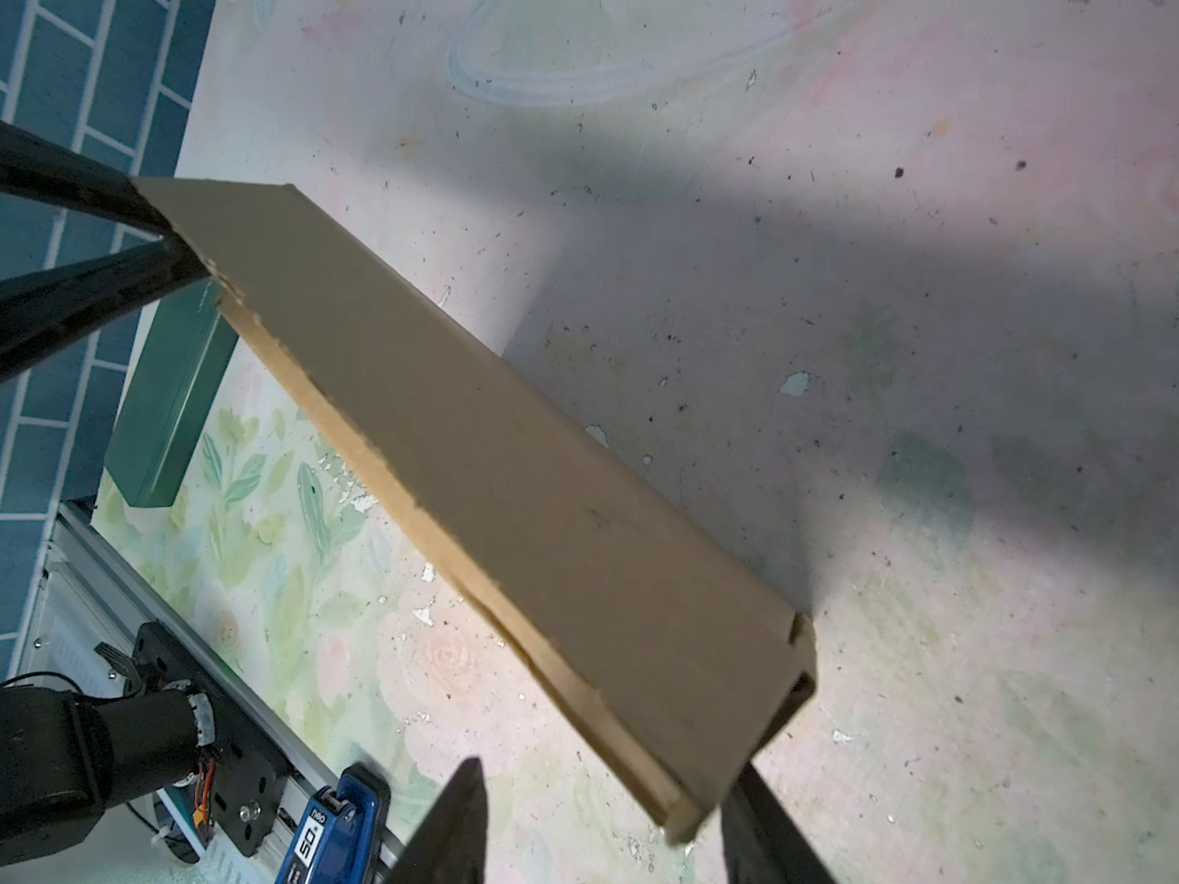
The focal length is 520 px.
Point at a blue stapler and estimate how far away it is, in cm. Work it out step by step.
Location: (323, 850)
Edge pixels: (293, 838), (373, 869)
Apparent span = √((373 - 293)² + (869 - 838)²) = 86 px
Real span ≈ 5.1 cm
Depth = focal length × real span / apparent span = 520 × 5.1 / 86 = 30.8 cm
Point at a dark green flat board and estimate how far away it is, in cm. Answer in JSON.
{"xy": [174, 410], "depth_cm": 41.0}
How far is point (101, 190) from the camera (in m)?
0.135
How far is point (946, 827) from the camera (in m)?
0.197
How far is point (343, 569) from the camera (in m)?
0.346
